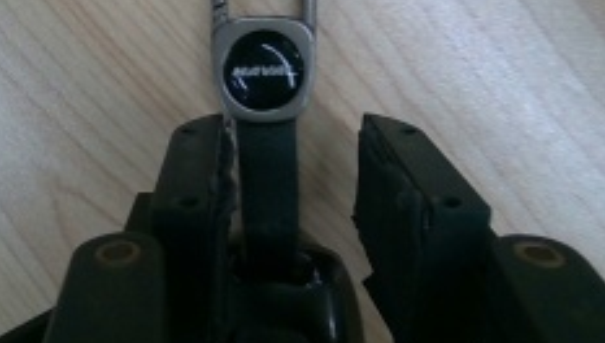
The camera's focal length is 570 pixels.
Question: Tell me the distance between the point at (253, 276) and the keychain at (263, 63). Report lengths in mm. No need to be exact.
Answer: 41 mm

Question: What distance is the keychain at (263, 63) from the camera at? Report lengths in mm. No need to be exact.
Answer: 109 mm

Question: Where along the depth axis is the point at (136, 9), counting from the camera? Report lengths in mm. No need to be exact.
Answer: 115 mm

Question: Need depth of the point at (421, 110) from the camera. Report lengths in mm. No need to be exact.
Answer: 122 mm

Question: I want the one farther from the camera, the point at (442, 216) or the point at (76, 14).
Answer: the point at (76, 14)

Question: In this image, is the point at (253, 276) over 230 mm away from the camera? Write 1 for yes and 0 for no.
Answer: 0

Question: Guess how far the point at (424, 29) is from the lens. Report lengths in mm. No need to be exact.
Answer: 119 mm

